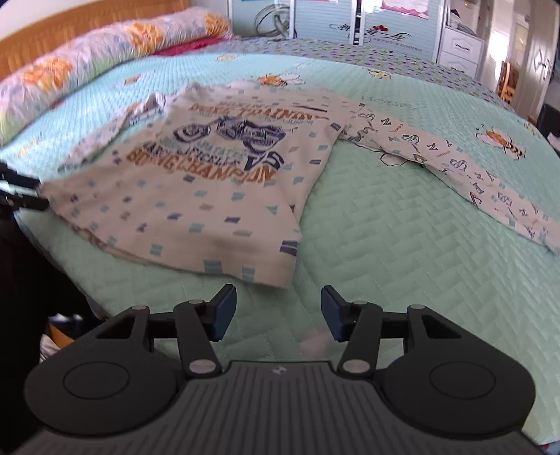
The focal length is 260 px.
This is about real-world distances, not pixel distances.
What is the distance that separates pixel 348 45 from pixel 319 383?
64.36 inches

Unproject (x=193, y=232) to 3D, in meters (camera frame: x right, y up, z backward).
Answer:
(-0.072, -0.003, -0.208)

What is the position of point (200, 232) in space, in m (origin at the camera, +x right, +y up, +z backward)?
(-0.066, -0.002, -0.206)

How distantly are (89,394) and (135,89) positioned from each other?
0.855 meters

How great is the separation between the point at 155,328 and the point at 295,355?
97mm

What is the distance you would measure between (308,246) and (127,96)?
2.356ft

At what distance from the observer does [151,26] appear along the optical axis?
2.968 ft

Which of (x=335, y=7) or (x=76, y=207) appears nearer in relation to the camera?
(x=76, y=207)

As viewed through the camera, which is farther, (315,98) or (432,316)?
(315,98)

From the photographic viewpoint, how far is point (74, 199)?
0.245 meters

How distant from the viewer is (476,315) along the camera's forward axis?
160 mm

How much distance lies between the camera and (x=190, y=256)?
0.198 metres

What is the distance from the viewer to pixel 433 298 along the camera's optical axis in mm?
175

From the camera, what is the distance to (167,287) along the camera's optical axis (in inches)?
7.27

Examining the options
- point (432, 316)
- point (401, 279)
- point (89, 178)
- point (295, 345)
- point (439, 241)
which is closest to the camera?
point (432, 316)

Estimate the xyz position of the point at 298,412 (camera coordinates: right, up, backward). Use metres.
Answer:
(0.003, -0.036, -0.042)

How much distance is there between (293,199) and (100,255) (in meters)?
0.192

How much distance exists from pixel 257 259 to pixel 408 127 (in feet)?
1.139

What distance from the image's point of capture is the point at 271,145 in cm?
31.7

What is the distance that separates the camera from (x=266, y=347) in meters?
0.155

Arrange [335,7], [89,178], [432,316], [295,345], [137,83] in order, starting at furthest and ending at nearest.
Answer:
[335,7], [137,83], [89,178], [295,345], [432,316]

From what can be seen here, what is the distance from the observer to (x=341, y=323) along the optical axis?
9.6 cm
